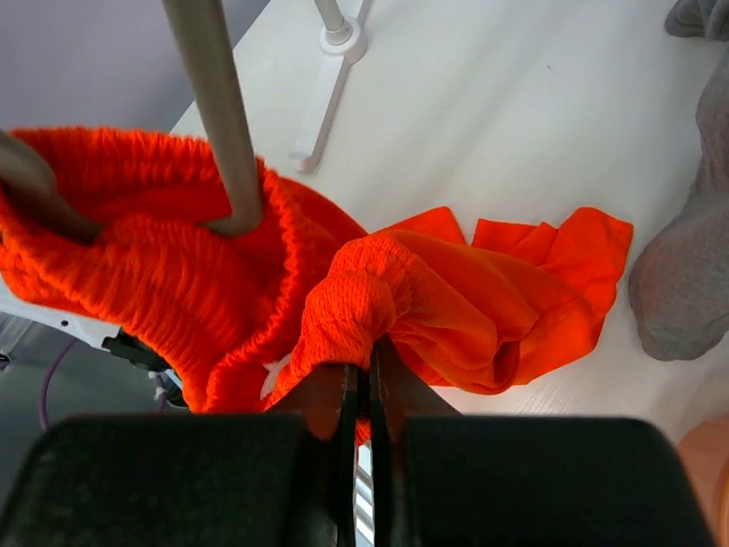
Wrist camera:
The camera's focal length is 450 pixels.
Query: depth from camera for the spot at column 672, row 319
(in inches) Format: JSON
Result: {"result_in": 13.2}
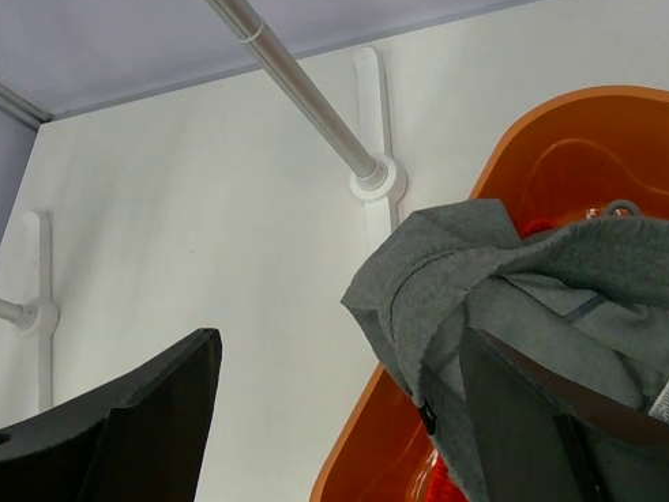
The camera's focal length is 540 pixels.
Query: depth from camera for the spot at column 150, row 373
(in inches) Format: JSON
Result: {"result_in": 4.2}
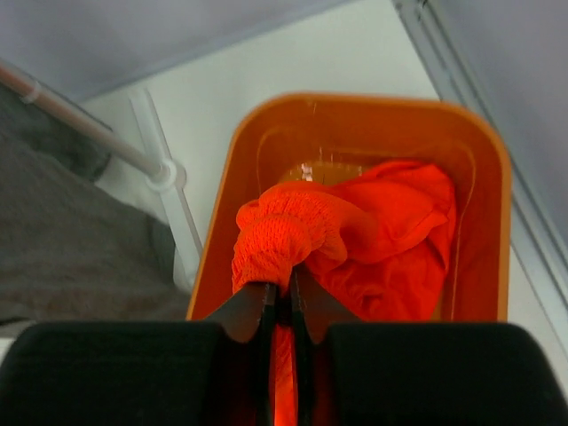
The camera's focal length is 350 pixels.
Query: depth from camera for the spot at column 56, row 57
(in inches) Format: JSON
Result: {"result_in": 22.6}
